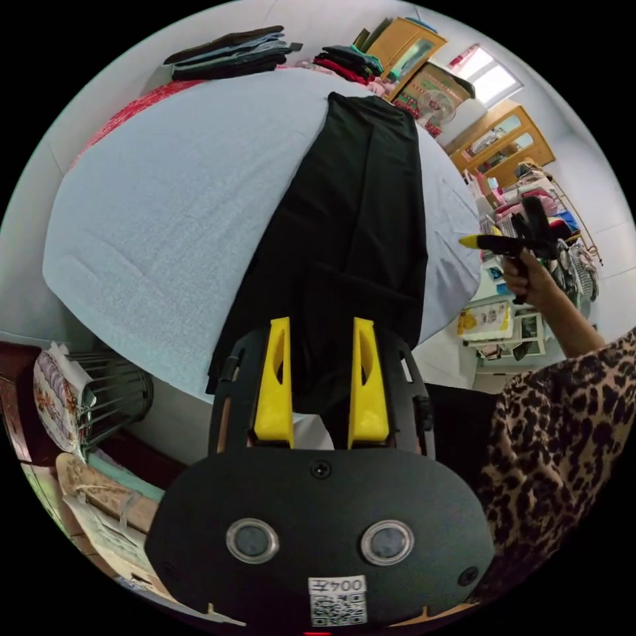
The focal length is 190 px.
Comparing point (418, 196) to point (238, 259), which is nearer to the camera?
point (238, 259)

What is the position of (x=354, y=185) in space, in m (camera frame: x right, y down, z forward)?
(0.050, -0.203, 0.227)

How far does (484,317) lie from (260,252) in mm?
1877

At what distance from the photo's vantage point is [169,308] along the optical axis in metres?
0.143

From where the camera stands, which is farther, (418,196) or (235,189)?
(418,196)

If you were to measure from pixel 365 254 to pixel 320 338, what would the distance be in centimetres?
11.6

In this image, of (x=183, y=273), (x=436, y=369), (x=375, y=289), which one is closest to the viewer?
(x=183, y=273)

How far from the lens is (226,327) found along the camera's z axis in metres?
0.164

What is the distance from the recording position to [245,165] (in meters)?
0.183

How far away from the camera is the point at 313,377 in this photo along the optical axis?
193 mm

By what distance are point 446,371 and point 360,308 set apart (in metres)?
1.697

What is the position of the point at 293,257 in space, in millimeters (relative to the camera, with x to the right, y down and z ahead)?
(-28, -70, 188)

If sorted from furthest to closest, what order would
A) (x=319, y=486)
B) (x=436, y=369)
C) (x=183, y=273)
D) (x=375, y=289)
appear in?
(x=436, y=369) > (x=375, y=289) > (x=183, y=273) > (x=319, y=486)

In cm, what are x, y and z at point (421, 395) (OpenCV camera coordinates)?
(4.6, 3.2, 7.3)

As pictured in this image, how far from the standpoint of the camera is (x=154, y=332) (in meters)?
0.136

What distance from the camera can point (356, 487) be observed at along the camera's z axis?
0.041 meters

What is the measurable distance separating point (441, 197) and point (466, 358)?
1.873 metres

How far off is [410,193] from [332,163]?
0.531ft

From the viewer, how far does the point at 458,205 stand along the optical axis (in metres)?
0.376

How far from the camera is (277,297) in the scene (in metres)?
0.181

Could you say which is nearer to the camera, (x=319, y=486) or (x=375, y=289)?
(x=319, y=486)

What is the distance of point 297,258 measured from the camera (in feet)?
0.619

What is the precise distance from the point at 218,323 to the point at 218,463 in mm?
140
